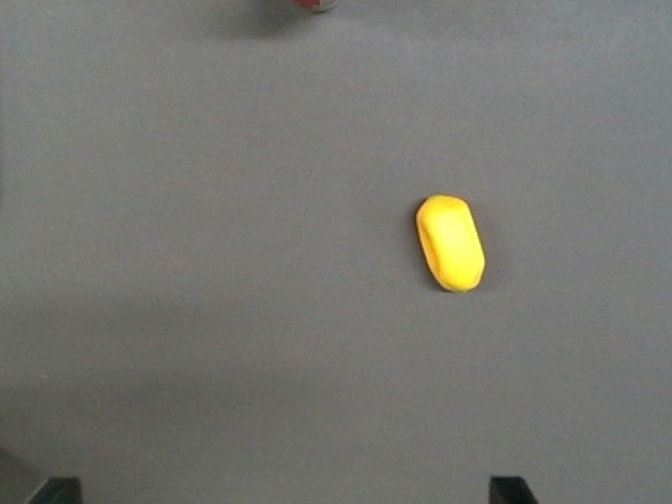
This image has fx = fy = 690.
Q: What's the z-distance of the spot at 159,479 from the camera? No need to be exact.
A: 633 mm
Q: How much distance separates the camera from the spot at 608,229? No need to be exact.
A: 595 mm
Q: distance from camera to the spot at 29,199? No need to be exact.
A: 578 mm
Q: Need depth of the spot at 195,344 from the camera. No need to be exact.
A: 607 mm
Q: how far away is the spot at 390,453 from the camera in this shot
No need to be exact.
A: 633 mm
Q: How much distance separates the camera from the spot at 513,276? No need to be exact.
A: 602 mm
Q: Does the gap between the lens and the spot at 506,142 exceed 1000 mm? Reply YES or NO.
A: NO
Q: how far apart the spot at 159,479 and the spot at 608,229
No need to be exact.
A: 461 mm
